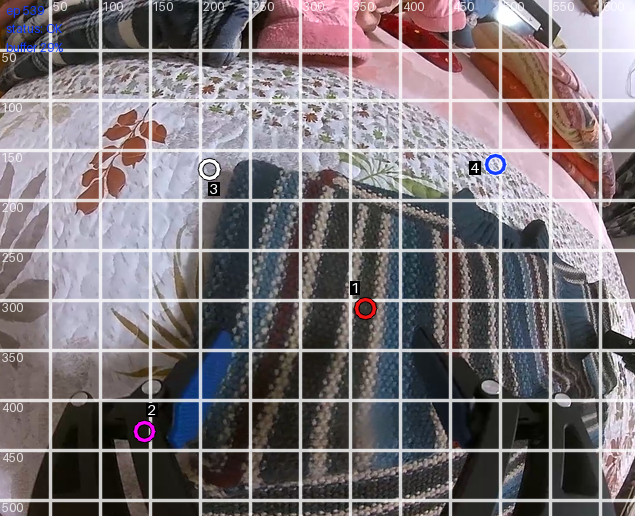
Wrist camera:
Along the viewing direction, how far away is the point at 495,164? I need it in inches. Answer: 12.8
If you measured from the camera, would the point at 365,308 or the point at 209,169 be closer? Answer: point at 365,308
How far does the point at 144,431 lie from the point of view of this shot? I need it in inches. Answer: 2.0
